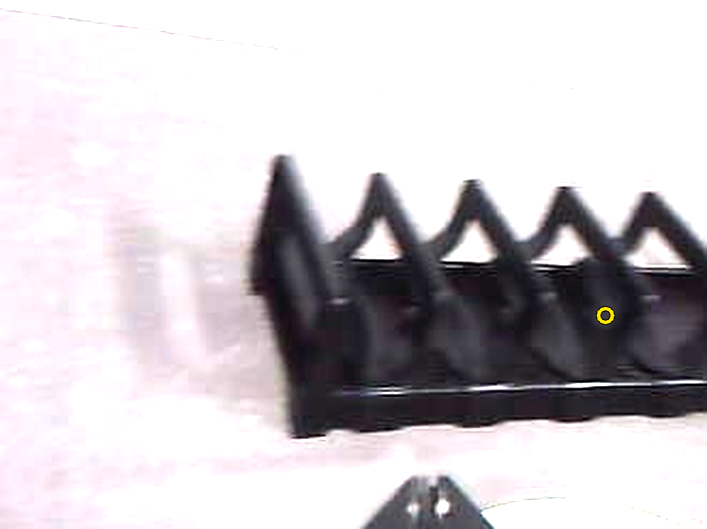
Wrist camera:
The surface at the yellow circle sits 15.1 inches from the gripper's fingertips.
